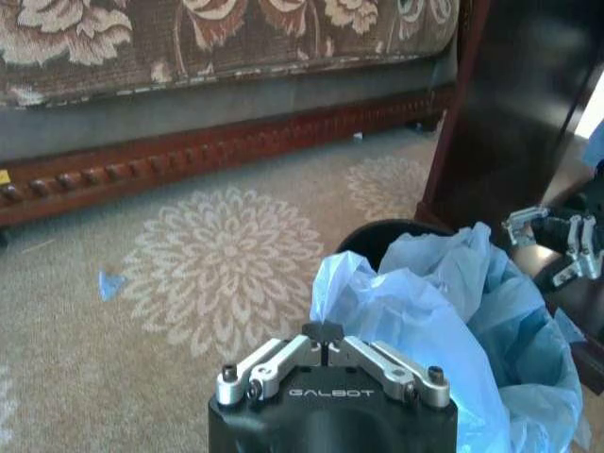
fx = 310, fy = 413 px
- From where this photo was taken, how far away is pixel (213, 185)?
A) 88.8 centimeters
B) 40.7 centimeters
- A
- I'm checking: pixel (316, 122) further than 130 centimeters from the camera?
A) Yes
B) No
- B
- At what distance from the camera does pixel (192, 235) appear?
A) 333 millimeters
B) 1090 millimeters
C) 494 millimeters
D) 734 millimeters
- D
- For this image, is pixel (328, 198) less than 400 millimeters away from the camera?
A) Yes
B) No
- B
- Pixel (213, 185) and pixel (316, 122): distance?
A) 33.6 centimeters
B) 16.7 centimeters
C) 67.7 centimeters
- A
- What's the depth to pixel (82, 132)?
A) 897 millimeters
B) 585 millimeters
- B
